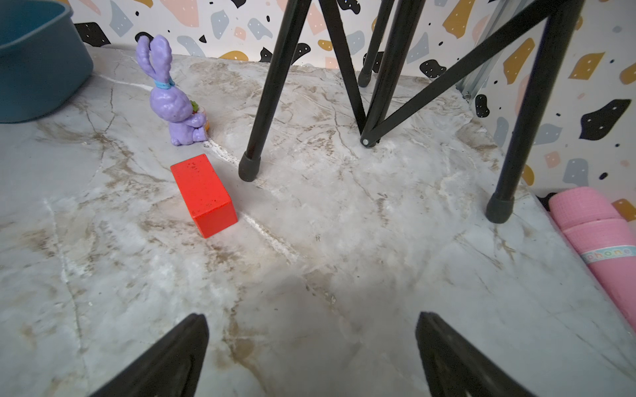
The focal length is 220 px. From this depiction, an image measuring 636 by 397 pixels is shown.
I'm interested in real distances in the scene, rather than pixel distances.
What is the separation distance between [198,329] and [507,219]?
0.246 meters

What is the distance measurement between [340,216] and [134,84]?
318 millimetres

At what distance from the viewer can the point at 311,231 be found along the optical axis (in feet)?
0.606

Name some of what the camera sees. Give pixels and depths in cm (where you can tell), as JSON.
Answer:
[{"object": "box", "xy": [34, 79]}, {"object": "red block", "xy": [205, 194], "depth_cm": 16.4}, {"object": "pink roll", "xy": [599, 241]}]

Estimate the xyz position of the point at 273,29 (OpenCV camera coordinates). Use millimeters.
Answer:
(-65, -257, 365)

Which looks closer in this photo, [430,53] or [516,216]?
[516,216]

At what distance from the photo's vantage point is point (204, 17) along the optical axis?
1.169 feet

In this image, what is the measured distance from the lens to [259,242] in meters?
0.175

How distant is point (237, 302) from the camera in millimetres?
149

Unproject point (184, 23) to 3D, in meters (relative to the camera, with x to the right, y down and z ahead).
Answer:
(-0.209, -0.263, 0.361)

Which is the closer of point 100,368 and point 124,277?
point 100,368

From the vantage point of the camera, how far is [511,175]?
0.177 m

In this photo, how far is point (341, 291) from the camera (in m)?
0.158

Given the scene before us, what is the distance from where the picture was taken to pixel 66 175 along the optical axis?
7.89 inches

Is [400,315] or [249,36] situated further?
[249,36]

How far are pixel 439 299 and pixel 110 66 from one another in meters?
0.478

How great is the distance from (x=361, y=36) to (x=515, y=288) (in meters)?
0.378

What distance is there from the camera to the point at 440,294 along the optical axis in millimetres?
162
